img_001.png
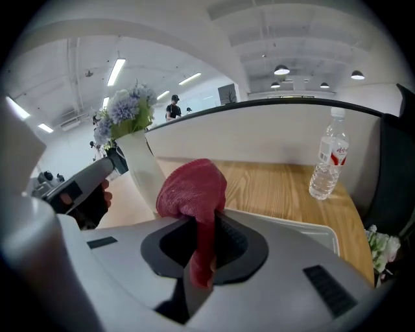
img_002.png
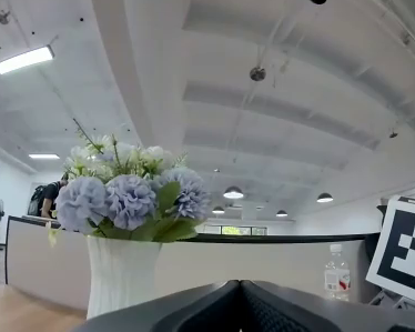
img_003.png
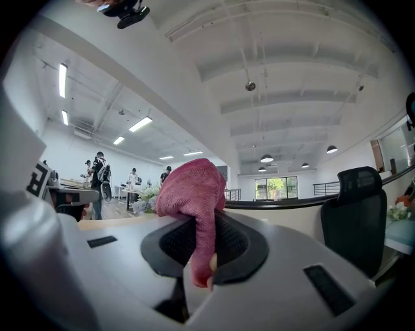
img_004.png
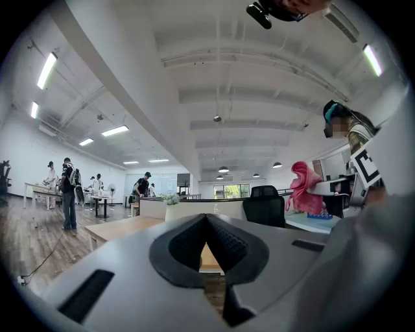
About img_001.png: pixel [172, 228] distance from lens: 6 centimetres
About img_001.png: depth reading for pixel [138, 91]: 14 centimetres
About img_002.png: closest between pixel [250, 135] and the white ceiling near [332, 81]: The white ceiling near [332, 81]
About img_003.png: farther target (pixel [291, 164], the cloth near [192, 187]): Pixel [291, 164]
